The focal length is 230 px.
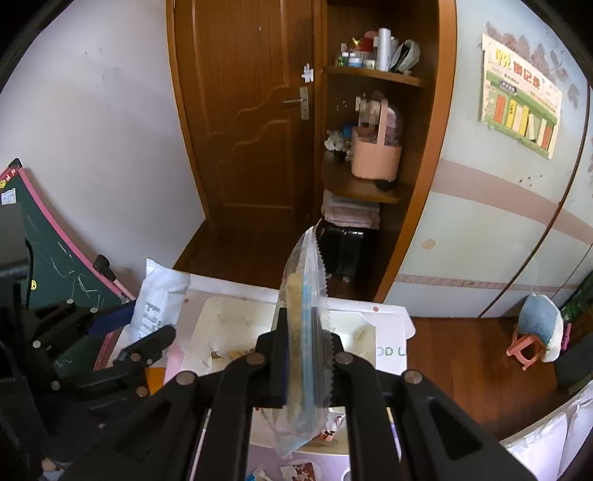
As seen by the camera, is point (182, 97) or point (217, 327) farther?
point (182, 97)

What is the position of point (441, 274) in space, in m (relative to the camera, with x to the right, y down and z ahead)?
(0.637, 0.087, 0.858)

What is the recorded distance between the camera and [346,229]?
3.474 ft

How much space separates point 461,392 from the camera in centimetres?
79.0

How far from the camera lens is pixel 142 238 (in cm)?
104.3

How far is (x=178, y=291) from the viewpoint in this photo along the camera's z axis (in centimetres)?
15.5

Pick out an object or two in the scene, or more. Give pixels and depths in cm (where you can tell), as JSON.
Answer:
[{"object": "bag", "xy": [302, 333]}, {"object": "bin", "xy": [208, 315], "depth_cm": 39.6}]

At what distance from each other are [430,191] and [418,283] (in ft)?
1.58

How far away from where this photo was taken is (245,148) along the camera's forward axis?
125.4cm

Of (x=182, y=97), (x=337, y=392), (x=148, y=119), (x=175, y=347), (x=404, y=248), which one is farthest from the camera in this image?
(x=182, y=97)

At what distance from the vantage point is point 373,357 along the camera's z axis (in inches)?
12.59

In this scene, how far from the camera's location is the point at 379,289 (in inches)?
38.22

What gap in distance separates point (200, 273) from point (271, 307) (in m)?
1.15

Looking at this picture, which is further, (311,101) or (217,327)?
(311,101)

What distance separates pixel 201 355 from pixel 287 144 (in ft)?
3.86

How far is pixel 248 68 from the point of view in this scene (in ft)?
2.90

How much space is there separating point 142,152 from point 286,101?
2.668ft

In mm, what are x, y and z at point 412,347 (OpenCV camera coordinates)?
(611, 492, 1023)
